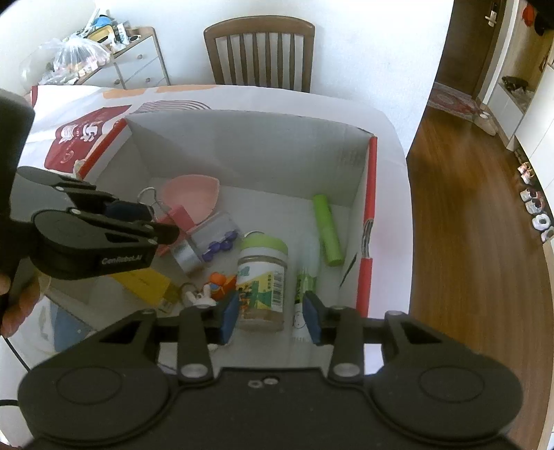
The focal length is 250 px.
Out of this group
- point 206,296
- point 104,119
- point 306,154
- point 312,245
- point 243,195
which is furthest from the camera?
point 104,119

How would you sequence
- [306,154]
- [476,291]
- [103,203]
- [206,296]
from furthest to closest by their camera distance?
[476,291]
[306,154]
[206,296]
[103,203]

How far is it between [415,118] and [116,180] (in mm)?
1217

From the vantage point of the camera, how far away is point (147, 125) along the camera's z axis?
0.251m

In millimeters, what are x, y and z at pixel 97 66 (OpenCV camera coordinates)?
(-657, -642, 644)

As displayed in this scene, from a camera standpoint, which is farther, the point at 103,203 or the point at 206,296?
the point at 206,296

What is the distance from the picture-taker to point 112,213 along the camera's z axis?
0.188m

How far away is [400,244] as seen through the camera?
26.3 centimetres

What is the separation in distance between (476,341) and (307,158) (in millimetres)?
1190

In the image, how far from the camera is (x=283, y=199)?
29.7 cm

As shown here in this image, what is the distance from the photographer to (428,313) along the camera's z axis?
0.922 m

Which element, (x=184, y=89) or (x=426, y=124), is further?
(x=426, y=124)

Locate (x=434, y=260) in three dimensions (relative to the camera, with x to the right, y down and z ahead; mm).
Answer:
(769, 112, 1040)

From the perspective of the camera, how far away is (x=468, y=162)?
4.462 feet

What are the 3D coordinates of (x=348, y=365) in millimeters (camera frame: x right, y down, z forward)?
(20, 33, 59)

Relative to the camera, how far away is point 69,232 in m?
0.108

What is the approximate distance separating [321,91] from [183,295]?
43.18 inches

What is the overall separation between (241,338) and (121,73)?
113.5cm

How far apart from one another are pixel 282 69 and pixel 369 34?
41.1cm

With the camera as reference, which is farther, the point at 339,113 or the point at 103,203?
the point at 339,113

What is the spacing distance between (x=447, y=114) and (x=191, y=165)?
2309 mm

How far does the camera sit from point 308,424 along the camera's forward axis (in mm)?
41

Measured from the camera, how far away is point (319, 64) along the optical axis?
896mm
